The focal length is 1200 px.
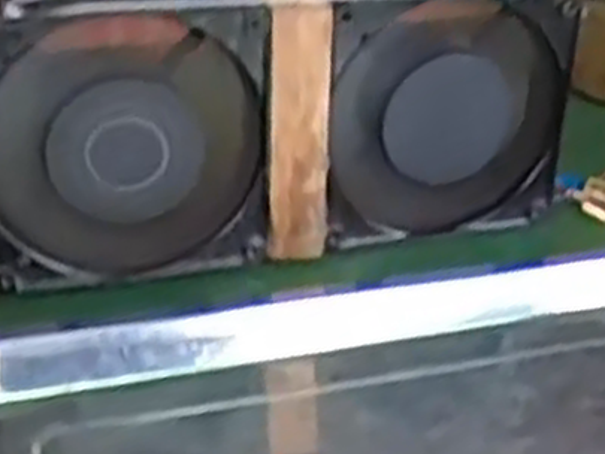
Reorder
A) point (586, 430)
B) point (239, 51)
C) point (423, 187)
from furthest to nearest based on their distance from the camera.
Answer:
point (423, 187) > point (239, 51) > point (586, 430)

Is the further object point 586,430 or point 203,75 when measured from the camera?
point 203,75

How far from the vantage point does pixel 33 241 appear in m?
0.517

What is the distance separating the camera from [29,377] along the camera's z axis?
461 millimetres

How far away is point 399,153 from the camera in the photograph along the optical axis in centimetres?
55.8

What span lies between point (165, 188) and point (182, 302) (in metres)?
0.060

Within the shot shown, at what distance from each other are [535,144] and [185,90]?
175 mm

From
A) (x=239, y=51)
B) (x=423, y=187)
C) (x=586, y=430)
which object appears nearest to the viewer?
(x=586, y=430)

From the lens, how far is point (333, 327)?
19.84 inches

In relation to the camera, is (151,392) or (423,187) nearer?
(151,392)

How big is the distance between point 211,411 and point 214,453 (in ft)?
0.092

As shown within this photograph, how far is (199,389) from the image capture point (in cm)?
48.1

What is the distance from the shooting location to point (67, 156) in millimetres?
506

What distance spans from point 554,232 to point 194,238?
0.191m

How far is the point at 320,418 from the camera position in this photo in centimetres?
46.1

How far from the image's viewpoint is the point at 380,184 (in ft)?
1.865

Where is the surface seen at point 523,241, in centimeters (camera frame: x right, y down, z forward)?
(11.2, 0.7, 60.3)

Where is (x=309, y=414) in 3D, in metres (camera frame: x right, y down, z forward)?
(0.003, 0.073, 0.463)

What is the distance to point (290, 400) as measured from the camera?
1.561 ft

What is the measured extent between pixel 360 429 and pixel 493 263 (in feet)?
0.581

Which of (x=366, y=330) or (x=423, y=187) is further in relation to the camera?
(x=423, y=187)

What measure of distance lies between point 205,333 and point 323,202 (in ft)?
0.300

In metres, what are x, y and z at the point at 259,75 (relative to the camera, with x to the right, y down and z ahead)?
(-0.017, -0.063, 0.511)
